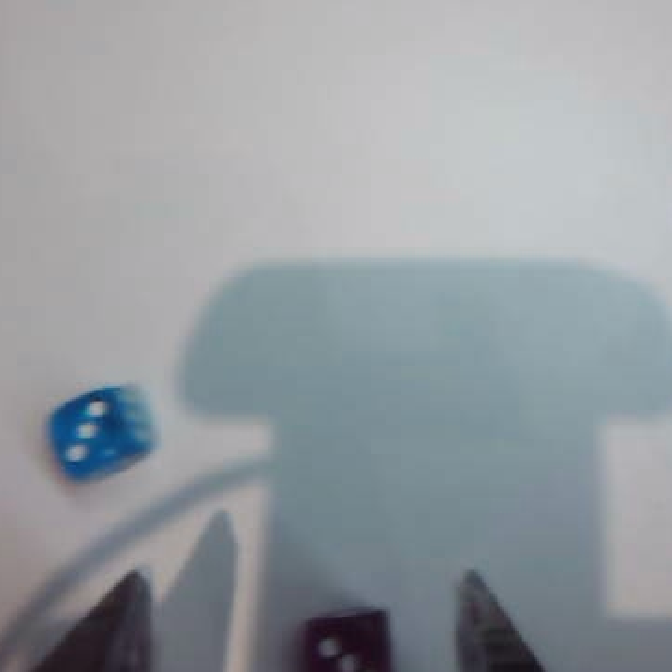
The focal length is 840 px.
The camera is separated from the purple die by 0.119 m.
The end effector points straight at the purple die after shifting 0.004 m right and 0.030 m down.
